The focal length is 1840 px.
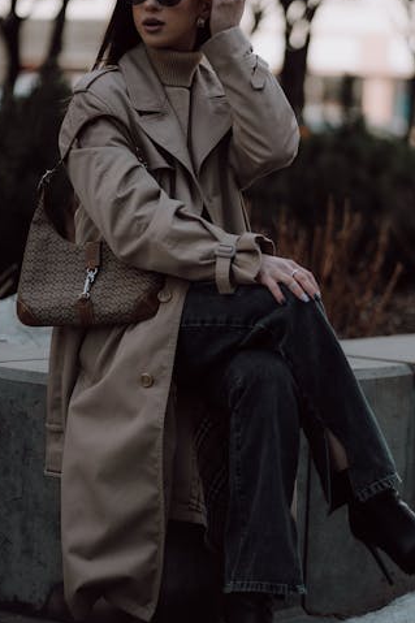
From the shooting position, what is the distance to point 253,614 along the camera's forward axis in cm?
423

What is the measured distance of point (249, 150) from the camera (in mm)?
4591

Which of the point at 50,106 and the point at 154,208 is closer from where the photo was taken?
the point at 154,208

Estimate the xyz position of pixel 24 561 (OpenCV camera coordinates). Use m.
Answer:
(-0.49, 0.67, 4.94)

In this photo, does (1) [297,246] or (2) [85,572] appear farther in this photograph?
(1) [297,246]

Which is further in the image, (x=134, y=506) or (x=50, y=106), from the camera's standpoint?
(x=50, y=106)

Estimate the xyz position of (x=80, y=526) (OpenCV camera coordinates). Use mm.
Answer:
(-305, 514, 4424)

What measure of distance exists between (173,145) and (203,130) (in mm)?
126

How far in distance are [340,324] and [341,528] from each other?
302cm

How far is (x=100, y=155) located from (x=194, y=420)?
26.7 inches

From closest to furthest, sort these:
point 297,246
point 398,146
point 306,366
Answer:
1. point 306,366
2. point 297,246
3. point 398,146

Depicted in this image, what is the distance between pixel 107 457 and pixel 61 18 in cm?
699

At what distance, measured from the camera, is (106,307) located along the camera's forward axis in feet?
14.4

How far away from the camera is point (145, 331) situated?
14.2ft

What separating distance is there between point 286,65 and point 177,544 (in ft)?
26.6

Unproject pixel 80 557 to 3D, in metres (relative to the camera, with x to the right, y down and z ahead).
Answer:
(-0.31, 0.59, 4.44)

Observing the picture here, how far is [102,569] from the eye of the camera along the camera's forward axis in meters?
4.40

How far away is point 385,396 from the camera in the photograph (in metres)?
5.34

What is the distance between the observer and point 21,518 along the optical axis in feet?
16.2

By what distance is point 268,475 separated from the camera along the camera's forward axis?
4.20 meters

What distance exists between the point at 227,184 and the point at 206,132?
0.15m

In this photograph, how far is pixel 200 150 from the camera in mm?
4608

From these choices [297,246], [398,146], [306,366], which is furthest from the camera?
[398,146]
